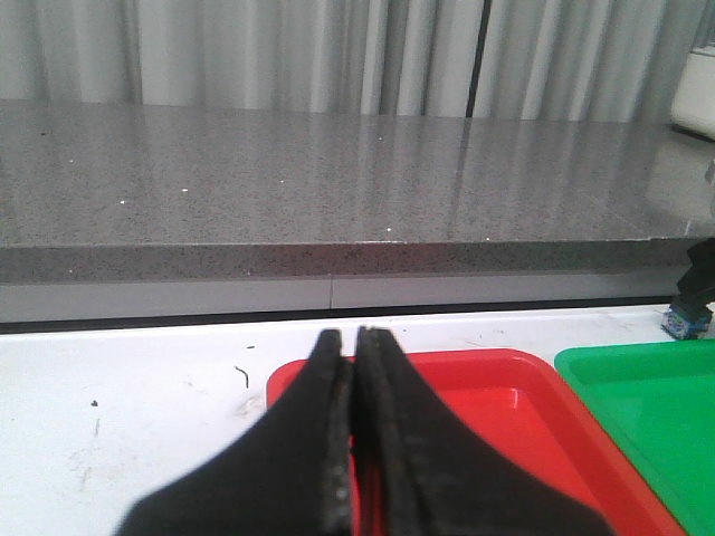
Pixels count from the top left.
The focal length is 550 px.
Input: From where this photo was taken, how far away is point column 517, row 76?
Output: 50 in
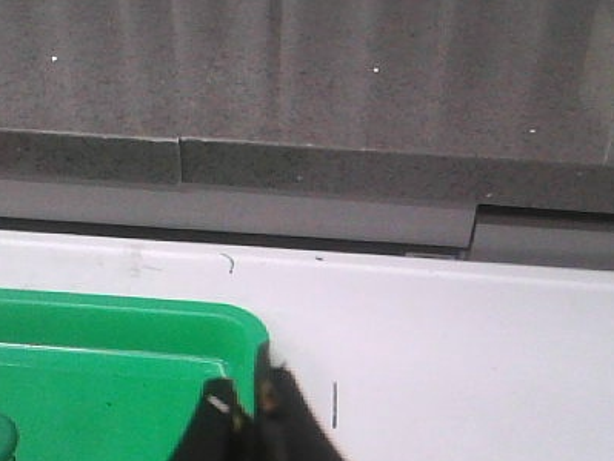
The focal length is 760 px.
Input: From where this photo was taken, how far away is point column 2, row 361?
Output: 19 in
